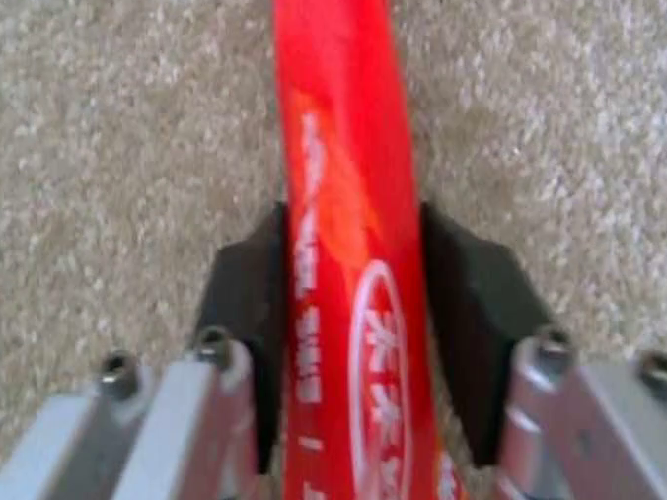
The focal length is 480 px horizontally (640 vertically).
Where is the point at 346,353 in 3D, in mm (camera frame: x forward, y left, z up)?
(103, -3, -17)

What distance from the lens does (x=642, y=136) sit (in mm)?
146

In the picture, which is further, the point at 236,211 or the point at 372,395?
the point at 236,211

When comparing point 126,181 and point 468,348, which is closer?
point 468,348

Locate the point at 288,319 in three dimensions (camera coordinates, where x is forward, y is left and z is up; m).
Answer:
(0.111, 0.011, -0.012)

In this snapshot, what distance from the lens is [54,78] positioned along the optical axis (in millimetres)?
157

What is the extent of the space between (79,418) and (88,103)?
4.38 inches

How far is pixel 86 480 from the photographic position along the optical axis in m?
0.069

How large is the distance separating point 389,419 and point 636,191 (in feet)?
0.318

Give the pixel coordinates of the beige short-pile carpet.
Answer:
(16,90)

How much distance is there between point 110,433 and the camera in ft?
0.247

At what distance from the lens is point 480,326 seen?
0.310 ft

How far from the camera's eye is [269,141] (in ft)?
0.496

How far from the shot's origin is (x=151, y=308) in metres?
0.144

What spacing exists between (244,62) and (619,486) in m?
0.133

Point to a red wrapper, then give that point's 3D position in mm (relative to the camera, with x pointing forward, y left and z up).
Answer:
(347,188), at (110, -3, 11)

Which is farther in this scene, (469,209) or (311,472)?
(469,209)

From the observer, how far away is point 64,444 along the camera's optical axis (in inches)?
2.62

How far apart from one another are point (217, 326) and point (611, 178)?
4.79 inches
